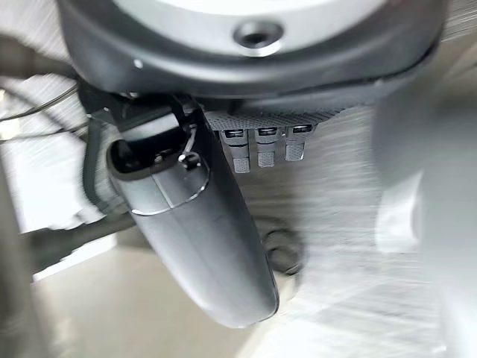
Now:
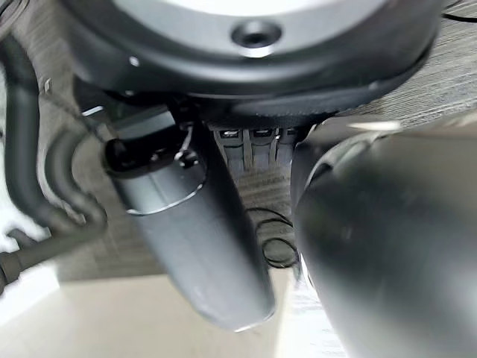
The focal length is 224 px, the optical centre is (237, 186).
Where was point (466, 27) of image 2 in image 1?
out of view
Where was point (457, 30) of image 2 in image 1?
out of view
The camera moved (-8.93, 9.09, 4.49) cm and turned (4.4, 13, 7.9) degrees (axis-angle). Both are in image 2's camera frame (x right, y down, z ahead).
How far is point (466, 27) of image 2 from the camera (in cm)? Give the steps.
Match in image 1: out of view, so can't triangulate
Estimated depth: about 41.3 cm
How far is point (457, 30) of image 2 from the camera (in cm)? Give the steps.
Match in image 1: out of view, so can't triangulate
Estimated depth: about 41.9 cm
